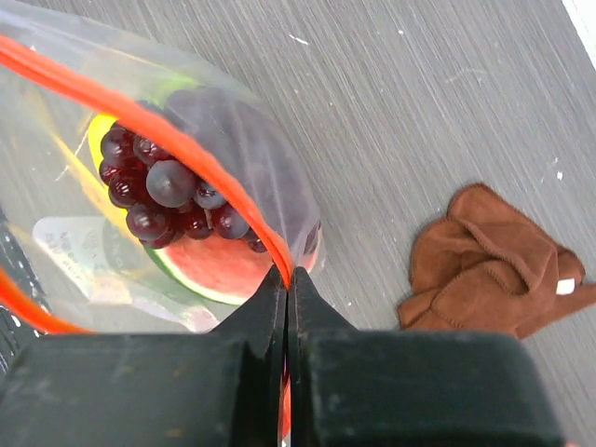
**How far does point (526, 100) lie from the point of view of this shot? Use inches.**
Point (526, 100) has a depth from the camera of 17.4 inches.

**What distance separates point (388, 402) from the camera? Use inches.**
From the lens, point (388, 402) is about 1.2 inches away.

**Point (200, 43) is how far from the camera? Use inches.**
Seen from the camera, point (200, 43) lies at a depth of 16.1 inches.

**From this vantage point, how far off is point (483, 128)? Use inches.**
The camera sees point (483, 128) at a depth of 17.2 inches.

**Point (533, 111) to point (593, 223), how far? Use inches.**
Point (533, 111) and point (593, 223) are 6.2 inches apart.

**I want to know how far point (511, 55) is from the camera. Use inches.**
Point (511, 55) sits 17.4 inches from the camera.

